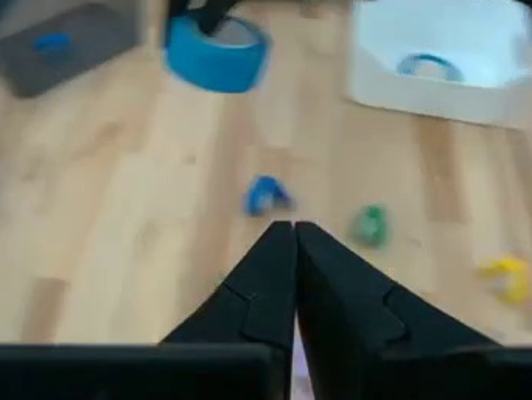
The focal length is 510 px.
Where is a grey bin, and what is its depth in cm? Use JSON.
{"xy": [56, 17], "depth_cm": 67.0}
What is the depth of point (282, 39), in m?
0.657
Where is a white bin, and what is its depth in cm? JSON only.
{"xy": [472, 30], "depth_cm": 60.2}
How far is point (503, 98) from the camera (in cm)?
52.6
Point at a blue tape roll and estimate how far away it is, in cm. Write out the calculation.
Location: (212, 64)
Edges: (169, 44), (263, 61)
Span in the image = √((263 - 169)² + (61 - 44)²) = 96 px
Actual span ≈ 5.6 cm
Depth = focal length × actual span / span in the image = 510 × 5.6 / 96 = 29.8 cm
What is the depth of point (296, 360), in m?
0.391
